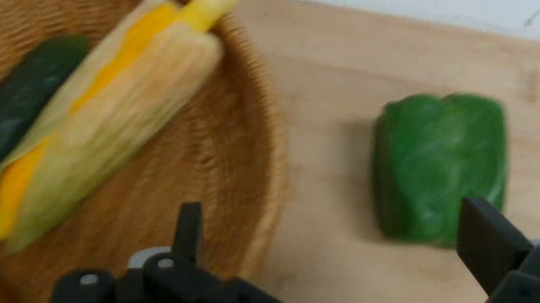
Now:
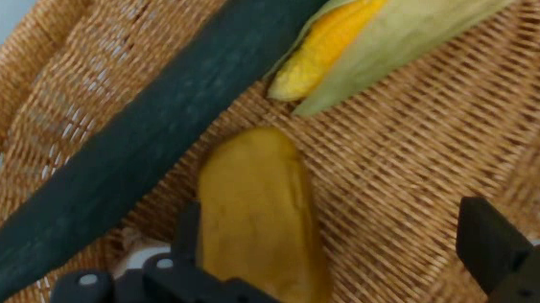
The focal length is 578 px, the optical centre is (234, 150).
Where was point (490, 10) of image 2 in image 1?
[126, 149]
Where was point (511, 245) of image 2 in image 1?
on the gripper
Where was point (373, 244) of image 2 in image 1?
out of view
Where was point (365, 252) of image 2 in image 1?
out of view
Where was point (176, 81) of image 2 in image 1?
out of view
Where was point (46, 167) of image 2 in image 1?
out of view
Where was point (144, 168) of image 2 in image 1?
out of view
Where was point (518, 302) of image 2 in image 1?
on the gripper
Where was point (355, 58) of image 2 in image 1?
[32, 204]
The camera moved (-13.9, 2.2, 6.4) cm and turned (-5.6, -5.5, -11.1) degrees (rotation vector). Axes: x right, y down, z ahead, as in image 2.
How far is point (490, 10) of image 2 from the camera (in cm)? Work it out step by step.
Match in image 1: (126, 149)
Lens distortion: small
Corrected for the turn = (126, 149) rotated by (5.6, 5.5, 11.1) degrees = (189, 78)
Disparity in x = 189 - 490 = -301 px
Pixels from centre = 189 - 234 = -45 px
Depth = (focal length × move right - pixels from centre × move ahead) / disparity = (578 × (-13.9) - (-45) × 6.4) / (-301) = (-8034.2 - (-288)) / (-301) = -7746.2 / (-301) = 25.7 cm
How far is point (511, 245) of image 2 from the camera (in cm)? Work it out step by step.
Match in image 1: it moves with the camera, so can't triangulate
Depth ≈ 14.7 cm
